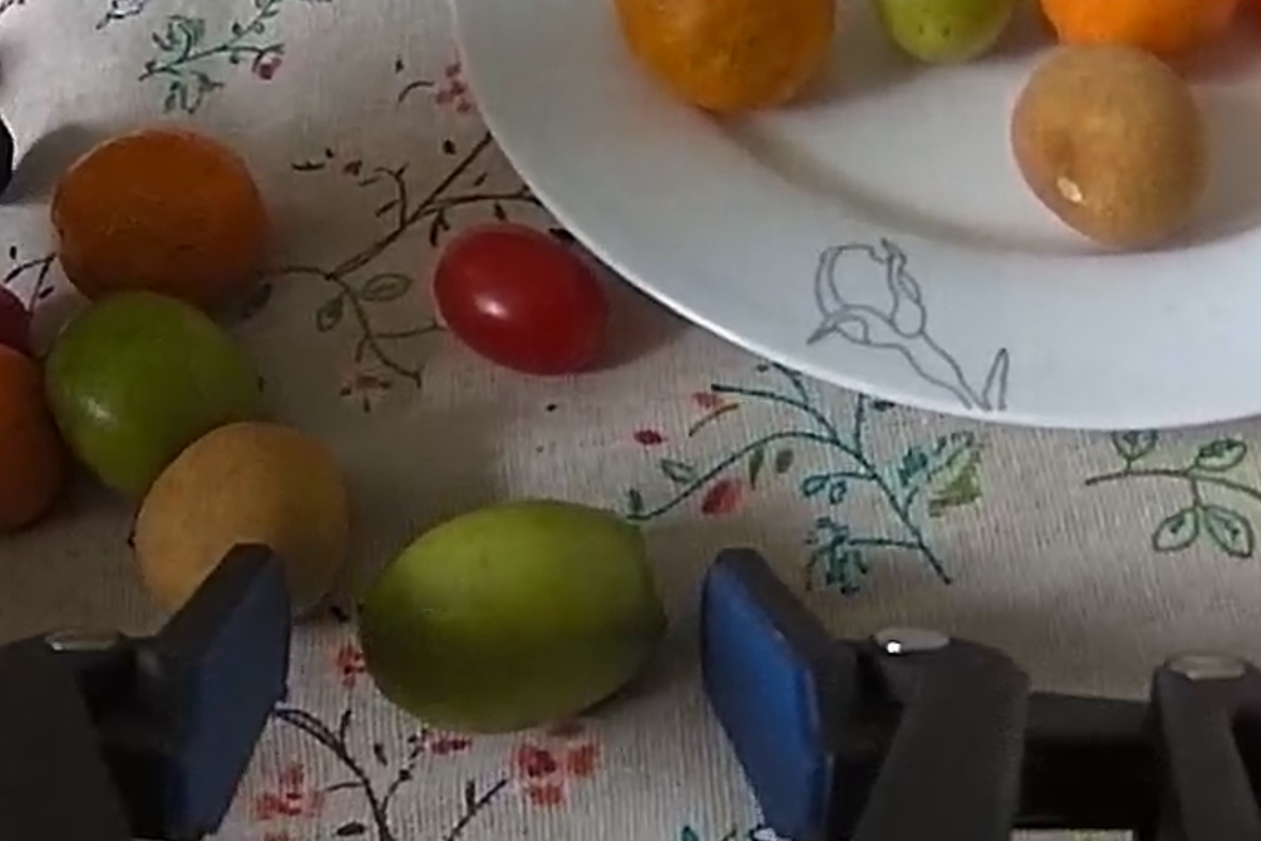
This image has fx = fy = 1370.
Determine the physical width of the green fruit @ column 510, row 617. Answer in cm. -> 3.5 cm
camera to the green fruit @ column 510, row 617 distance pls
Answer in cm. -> 15.1 cm
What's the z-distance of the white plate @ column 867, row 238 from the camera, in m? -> 0.182 m
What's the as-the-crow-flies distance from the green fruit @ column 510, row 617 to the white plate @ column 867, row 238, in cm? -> 7.3 cm
